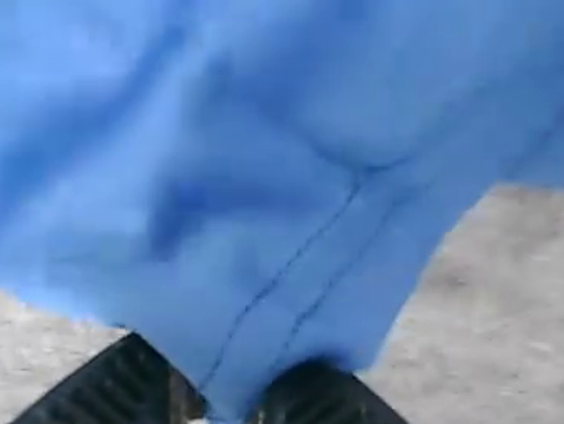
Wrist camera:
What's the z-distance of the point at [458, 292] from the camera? I'd estimate 16.6 cm.
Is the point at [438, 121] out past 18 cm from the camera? no
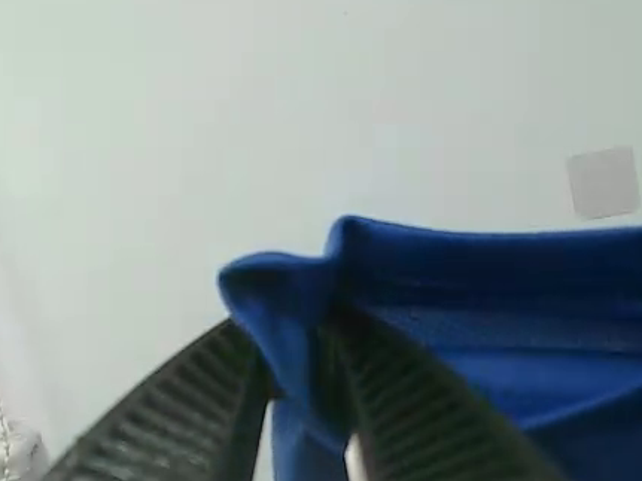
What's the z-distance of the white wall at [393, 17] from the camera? I'd estimate 56.0 cm.
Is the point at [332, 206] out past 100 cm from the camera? no
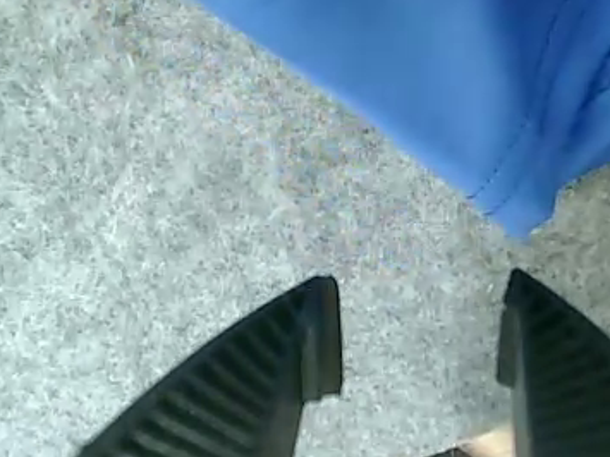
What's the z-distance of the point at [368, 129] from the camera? I'd estimate 19.8 cm.
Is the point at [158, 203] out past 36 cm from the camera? no
